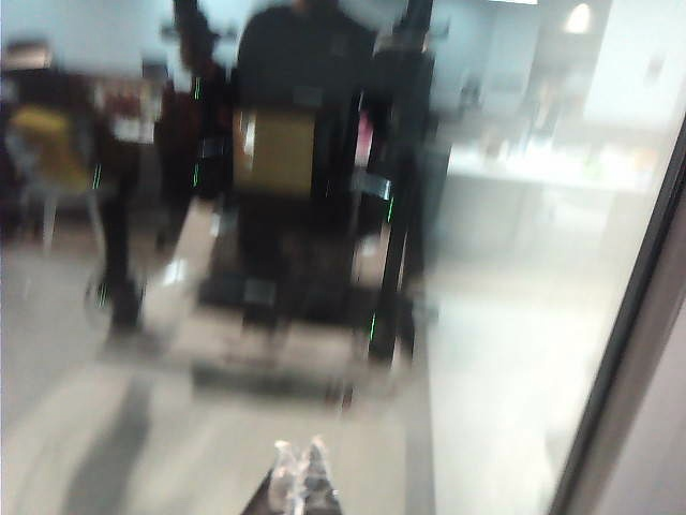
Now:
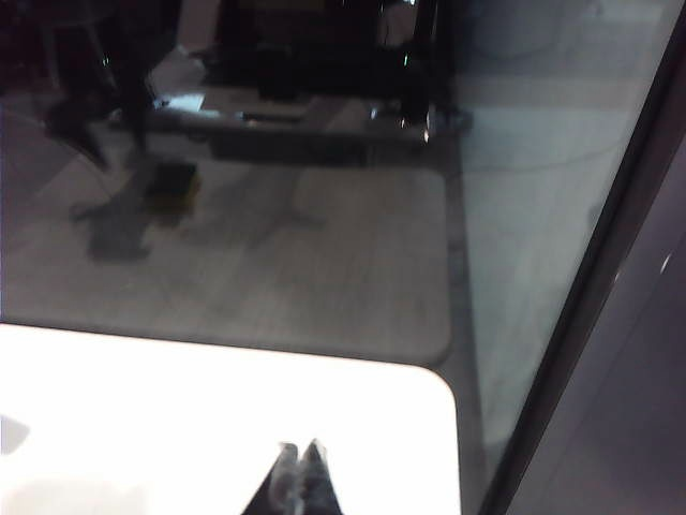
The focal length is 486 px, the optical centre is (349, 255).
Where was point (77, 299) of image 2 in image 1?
out of view
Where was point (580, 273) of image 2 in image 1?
out of view
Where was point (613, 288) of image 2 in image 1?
out of view
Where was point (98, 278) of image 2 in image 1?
out of view
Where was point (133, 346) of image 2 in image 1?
out of view
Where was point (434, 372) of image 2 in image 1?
out of view
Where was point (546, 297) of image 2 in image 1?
out of view
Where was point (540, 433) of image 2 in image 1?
out of view
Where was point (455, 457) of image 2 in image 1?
out of view
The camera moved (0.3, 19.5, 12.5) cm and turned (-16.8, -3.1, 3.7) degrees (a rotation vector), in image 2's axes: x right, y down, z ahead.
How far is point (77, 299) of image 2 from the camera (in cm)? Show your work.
In image 1: out of view, so can't triangulate
Depth ≈ 58.2 cm
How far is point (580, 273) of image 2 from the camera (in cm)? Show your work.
In image 1: out of view, so can't triangulate
Depth ≈ 48.1 cm
